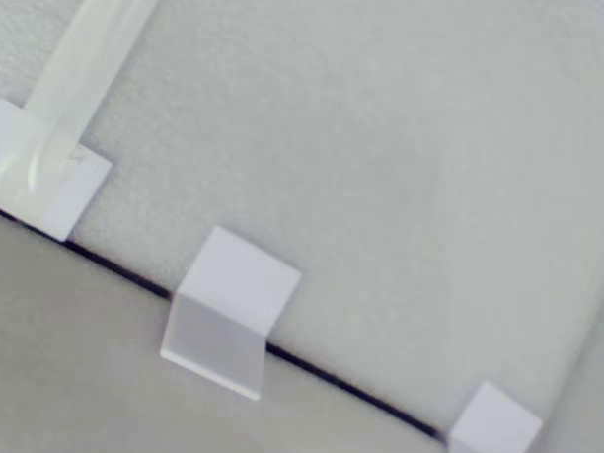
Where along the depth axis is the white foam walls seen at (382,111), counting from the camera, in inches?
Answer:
22.9
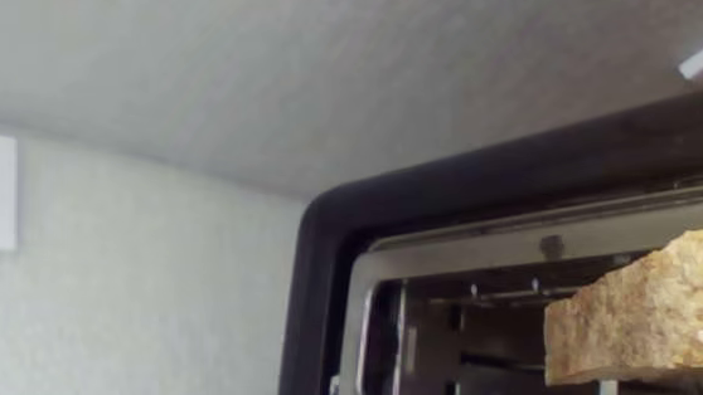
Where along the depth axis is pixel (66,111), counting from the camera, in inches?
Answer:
21.6
